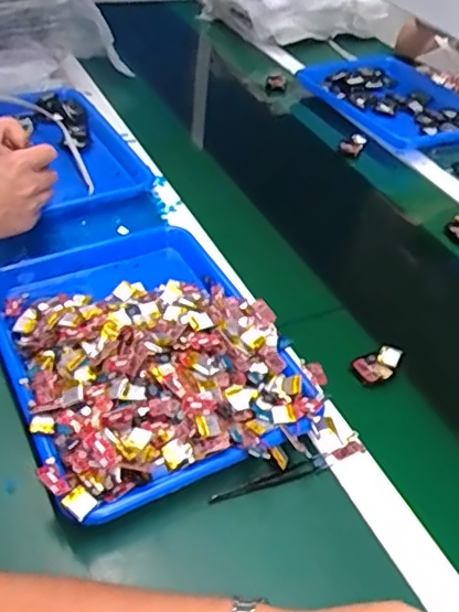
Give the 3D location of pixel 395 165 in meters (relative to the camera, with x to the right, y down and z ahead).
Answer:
(0.275, -0.232, 1.017)

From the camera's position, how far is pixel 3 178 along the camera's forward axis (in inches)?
24.31

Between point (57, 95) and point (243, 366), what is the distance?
24.65 inches

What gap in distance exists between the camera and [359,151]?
0.979m

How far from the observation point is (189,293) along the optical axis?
0.692 meters

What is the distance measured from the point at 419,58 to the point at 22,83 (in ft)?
2.590

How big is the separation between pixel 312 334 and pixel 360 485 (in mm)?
176

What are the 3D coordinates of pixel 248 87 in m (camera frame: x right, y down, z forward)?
(0.041, -0.464, 1.314)

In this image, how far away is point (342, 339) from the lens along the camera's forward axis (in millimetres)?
666

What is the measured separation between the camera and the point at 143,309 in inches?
24.34

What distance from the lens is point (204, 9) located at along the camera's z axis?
136.3 cm

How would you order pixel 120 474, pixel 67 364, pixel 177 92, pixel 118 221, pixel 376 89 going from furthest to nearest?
pixel 177 92 → pixel 376 89 → pixel 118 221 → pixel 67 364 → pixel 120 474

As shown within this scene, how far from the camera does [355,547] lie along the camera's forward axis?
555 mm

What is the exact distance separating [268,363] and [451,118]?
2.266ft

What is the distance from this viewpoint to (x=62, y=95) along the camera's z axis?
0.989 m

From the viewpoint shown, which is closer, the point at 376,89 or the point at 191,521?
the point at 191,521

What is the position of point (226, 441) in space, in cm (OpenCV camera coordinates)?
(-0.2, 11.4, 52.2)

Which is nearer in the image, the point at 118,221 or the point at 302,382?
the point at 302,382

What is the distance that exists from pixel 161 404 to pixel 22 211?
260mm

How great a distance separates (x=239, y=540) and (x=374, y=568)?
124 mm

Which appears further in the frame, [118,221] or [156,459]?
[118,221]

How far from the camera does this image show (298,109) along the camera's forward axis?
1167 millimetres

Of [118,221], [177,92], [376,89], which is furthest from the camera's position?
[177,92]
